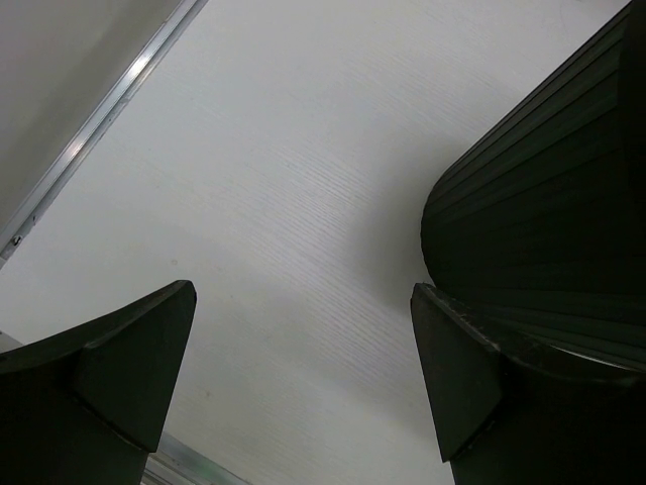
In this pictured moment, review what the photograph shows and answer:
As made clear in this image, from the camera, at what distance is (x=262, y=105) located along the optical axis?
38.6cm

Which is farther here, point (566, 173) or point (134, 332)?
point (566, 173)

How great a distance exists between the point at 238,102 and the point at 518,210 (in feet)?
0.91

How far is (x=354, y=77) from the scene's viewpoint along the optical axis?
0.40 m

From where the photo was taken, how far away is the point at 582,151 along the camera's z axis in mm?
169

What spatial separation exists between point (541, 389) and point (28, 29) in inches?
15.85

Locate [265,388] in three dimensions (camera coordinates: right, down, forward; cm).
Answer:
(-4.4, 12.8, 35.6)

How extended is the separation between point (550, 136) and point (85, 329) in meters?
0.21

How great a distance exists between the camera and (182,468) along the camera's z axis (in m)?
0.34

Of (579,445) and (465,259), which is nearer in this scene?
(579,445)

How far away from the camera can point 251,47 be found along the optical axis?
39.2cm

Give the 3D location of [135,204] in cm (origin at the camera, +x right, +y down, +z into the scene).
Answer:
(-16.5, -3.8, 36.3)

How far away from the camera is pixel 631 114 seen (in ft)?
0.48

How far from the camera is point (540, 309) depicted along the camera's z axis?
22.8 cm

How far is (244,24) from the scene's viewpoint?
1.293 feet

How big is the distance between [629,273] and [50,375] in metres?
0.19

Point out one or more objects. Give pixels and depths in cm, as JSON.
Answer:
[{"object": "metal rail", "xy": [92, 131], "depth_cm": 37.7}, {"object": "table", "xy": [304, 303], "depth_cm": 36.8}]

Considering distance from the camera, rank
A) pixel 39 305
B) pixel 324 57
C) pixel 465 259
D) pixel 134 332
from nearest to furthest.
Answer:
pixel 134 332 < pixel 465 259 < pixel 39 305 < pixel 324 57
